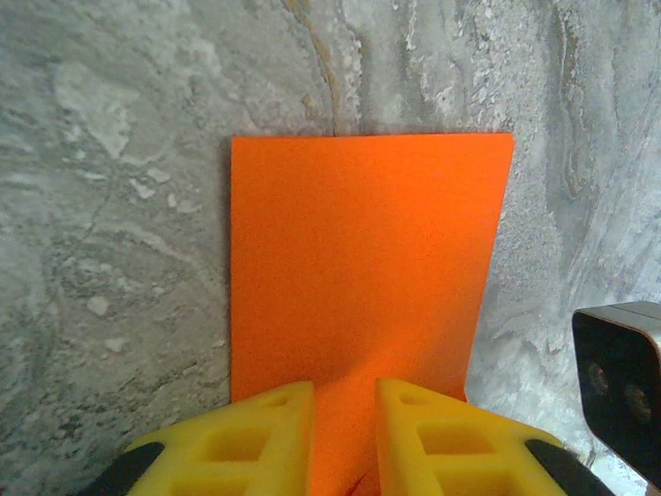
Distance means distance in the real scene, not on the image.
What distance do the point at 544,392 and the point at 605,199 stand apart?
0.13m

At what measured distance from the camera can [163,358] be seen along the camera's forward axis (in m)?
0.07

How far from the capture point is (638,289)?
16.71 inches

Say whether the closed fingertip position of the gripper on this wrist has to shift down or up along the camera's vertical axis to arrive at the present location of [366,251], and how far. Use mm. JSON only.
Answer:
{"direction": "up", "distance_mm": 34}

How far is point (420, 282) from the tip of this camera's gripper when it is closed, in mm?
38

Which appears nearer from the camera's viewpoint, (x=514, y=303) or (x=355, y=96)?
(x=355, y=96)

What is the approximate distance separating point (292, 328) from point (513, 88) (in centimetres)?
9.5

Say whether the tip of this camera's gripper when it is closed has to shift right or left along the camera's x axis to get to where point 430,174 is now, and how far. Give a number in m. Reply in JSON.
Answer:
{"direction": "right", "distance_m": 0.022}

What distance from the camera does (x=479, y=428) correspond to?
0.07 meters

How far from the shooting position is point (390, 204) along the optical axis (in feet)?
0.30

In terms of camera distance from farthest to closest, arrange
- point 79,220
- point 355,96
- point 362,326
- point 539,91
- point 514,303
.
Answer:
point 514,303 → point 539,91 → point 362,326 → point 355,96 → point 79,220

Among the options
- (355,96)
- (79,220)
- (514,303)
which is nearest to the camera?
(79,220)

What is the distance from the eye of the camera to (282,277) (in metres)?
0.08

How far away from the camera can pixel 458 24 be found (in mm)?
92

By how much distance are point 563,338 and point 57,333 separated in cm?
26.9

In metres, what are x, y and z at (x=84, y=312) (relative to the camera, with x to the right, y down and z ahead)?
(-0.034, 0.009, 0.055)

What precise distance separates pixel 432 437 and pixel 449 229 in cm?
5.9

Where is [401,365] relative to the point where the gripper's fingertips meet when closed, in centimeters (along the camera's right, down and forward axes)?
(1.8, -0.1, 2.5)

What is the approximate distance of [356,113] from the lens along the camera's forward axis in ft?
0.26

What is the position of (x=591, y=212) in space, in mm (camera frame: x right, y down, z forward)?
(135, -19, 213)

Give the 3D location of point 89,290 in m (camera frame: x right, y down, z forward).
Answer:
(-0.033, 0.006, 0.055)

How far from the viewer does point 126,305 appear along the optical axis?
0.06 meters

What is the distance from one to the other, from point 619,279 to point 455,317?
26.9cm

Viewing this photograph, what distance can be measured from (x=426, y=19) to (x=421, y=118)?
2.0 centimetres

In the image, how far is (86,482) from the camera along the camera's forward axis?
6.2cm

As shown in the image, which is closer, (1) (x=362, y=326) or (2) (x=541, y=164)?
(1) (x=362, y=326)
